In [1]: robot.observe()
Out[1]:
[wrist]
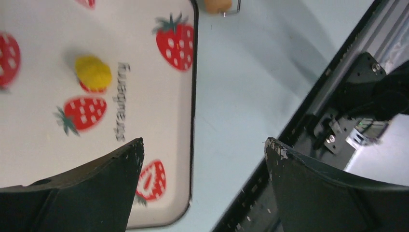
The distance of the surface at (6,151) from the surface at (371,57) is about 60.6 cm.
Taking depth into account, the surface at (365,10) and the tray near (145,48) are 43.1 cm apart.
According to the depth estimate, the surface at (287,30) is 36.2 cm from the camera.
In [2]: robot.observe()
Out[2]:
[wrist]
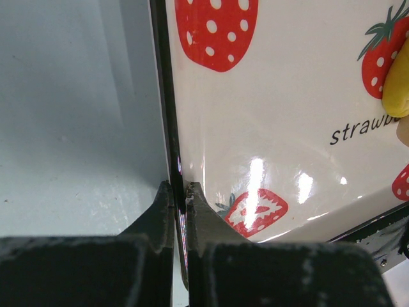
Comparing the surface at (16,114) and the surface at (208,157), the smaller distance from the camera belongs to the surface at (16,114).
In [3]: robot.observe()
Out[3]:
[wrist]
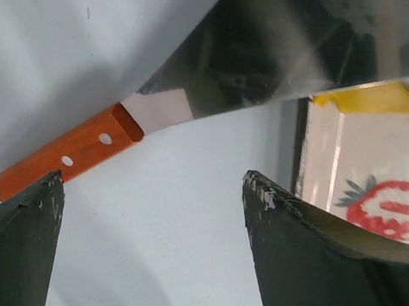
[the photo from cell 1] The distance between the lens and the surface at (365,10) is 40.5 cm.
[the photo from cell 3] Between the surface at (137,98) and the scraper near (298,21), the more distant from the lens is the surface at (137,98).
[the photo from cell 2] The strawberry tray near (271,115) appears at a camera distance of 15.8 cm.
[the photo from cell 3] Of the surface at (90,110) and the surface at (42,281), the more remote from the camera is the surface at (90,110).
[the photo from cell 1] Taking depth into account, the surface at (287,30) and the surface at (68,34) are 34.3 cm apart.
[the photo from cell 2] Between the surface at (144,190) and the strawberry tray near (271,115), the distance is 8.2 cm.
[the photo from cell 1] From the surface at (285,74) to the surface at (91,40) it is 30.7 cm.
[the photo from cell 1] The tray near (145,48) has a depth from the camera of 30.0 cm.
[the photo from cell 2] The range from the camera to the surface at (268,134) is 16.5 cm.
